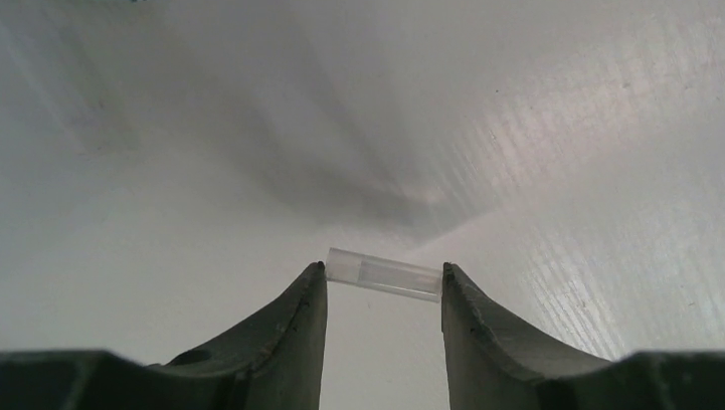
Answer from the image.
**Question:** the spot at (20, 303) vs the spot at (567, 31), which is further away
Reply in plain English.
**Answer:** It would be the spot at (20, 303).

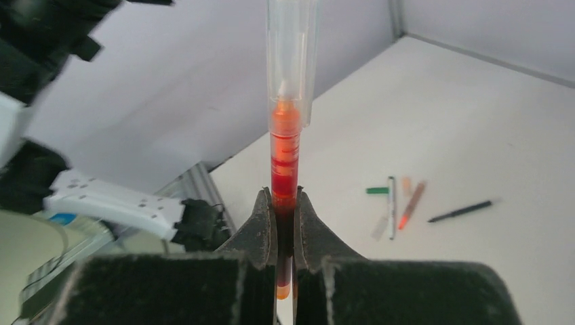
**Question:** the spot at (83, 196) vs the spot at (509, 24), which is further away
Reply in plain English.
**Answer:** It would be the spot at (509, 24).

